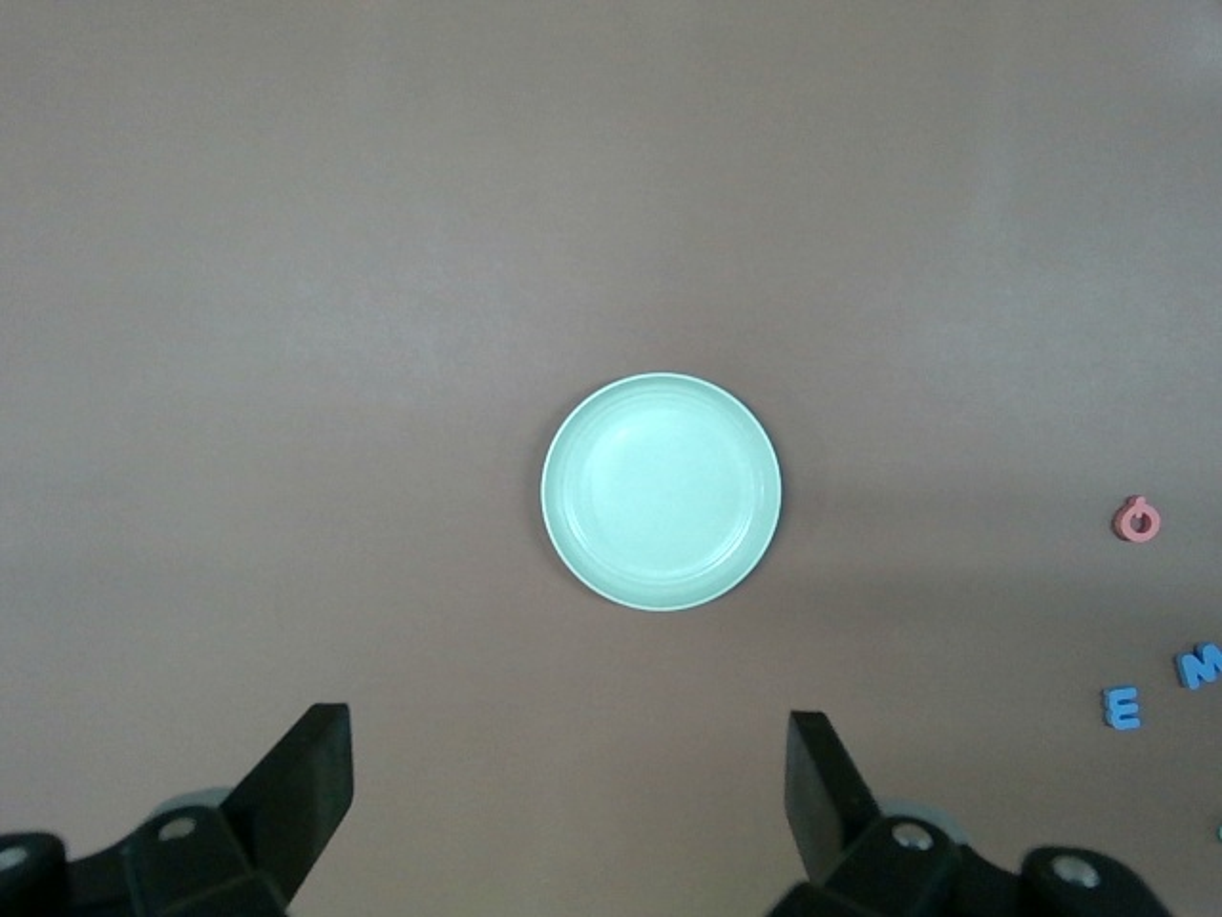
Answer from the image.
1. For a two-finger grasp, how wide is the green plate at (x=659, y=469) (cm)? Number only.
20.1
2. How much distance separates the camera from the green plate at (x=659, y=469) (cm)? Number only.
63.8
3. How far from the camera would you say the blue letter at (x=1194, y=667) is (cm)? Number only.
64.1
